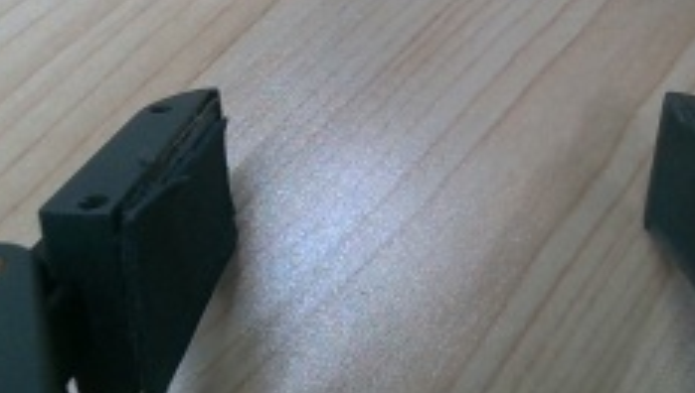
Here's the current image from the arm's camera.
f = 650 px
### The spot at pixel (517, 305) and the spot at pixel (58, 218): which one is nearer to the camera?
the spot at pixel (58, 218)

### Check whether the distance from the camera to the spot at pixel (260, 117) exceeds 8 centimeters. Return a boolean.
True

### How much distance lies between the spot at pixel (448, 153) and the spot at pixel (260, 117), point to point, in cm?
Looks like 3.3 centimeters.

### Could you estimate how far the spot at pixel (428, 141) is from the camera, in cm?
Roughly 11.1 centimeters.

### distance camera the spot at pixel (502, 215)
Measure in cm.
10.6 centimeters from the camera.

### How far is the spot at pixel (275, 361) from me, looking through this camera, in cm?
Estimated at 9.9 centimeters.

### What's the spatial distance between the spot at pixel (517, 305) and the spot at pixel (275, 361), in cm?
Looks like 3.8 centimeters.

